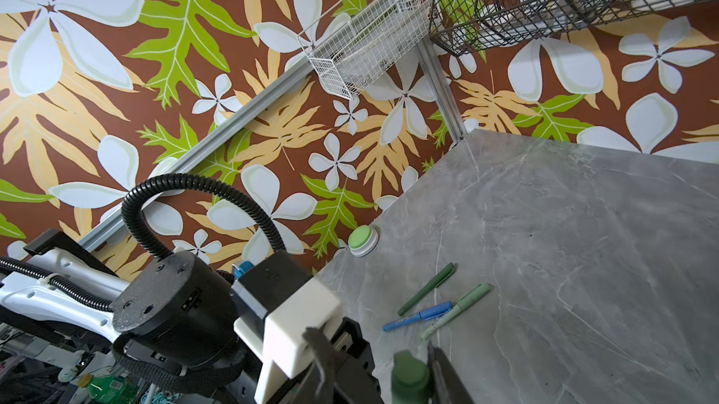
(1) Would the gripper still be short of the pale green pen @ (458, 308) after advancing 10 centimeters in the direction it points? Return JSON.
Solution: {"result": true}
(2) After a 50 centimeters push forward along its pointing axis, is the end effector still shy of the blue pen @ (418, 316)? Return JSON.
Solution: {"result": false}
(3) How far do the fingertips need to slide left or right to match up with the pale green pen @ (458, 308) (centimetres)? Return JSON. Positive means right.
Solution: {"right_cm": 14}
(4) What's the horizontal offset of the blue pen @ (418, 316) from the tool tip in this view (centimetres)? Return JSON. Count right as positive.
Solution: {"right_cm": 8}
